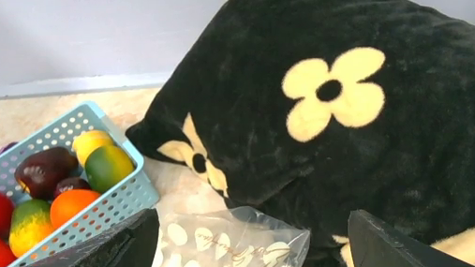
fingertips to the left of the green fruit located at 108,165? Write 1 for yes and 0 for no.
0
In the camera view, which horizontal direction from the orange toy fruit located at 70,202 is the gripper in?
right
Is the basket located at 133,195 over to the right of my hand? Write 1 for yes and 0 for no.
0
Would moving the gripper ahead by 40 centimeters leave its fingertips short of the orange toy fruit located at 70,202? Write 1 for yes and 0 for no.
0
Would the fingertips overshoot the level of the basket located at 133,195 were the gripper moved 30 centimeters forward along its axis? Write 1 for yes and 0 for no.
1
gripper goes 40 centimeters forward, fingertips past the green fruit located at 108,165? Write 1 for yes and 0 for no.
1
